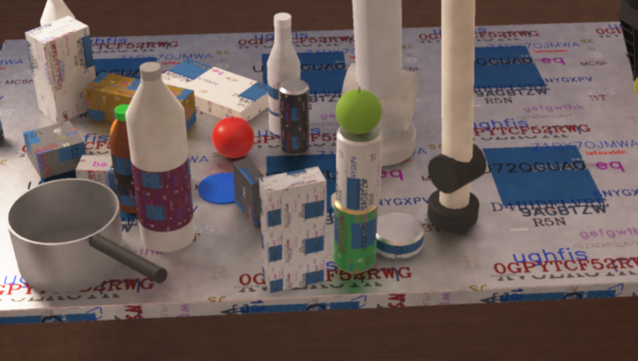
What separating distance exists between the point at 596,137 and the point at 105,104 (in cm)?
92.6

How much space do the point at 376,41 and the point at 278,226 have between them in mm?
388

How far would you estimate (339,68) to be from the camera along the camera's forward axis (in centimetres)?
211.7

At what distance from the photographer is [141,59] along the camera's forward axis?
7.041ft

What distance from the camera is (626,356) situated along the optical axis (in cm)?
233.3

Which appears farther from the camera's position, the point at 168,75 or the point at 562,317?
the point at 562,317

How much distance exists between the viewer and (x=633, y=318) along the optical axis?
243.9cm

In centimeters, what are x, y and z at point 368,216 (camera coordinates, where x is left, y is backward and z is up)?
(-7.4, -151.1, -5.3)

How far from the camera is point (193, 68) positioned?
2047 mm

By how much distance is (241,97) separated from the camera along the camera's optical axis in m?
1.95

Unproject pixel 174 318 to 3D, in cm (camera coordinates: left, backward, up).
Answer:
(34.9, -243.9, -33.3)

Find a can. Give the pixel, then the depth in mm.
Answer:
[294,116], 1793 mm

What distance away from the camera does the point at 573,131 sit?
75.26 inches

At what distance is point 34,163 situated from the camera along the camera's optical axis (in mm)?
1799

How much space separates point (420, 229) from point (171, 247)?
397mm

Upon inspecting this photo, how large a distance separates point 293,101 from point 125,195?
1.104ft

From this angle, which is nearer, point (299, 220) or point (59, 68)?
point (299, 220)

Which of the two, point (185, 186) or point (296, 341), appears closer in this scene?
point (185, 186)
